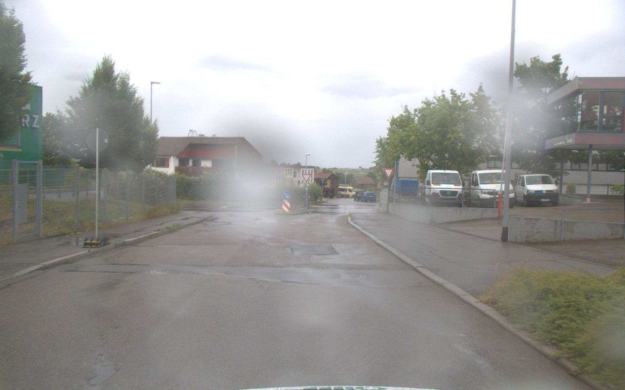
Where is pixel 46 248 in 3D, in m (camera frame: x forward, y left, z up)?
(13.41, 6.92, -1.38)

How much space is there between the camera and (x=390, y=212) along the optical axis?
117 ft

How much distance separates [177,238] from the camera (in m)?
17.5

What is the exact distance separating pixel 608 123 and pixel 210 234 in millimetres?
30205

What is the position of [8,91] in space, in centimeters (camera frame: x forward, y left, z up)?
(1790, 1051, 325)

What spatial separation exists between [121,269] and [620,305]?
8845 millimetres

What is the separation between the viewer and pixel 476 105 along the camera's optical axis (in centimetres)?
4090

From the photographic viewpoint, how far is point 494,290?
7371mm

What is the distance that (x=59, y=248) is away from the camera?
43.8ft

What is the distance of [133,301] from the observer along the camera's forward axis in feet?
24.4

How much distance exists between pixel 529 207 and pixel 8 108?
25258 millimetres

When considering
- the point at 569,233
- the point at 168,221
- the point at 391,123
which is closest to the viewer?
the point at 569,233

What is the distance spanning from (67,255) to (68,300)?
4.94 m

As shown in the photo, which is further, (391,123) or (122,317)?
(391,123)

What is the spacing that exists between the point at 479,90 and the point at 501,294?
3475cm

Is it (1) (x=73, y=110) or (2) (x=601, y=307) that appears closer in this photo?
(2) (x=601, y=307)

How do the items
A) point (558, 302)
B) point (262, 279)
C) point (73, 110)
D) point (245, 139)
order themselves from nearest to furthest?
1. point (558, 302)
2. point (262, 279)
3. point (73, 110)
4. point (245, 139)

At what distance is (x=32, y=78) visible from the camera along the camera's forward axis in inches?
739

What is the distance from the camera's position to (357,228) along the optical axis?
2306cm

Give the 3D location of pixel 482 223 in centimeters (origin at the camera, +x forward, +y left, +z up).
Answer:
(2360, -739, -136)

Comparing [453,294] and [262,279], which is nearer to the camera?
[453,294]

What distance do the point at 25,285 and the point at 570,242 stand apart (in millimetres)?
13079

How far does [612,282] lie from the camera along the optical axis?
6.07 m
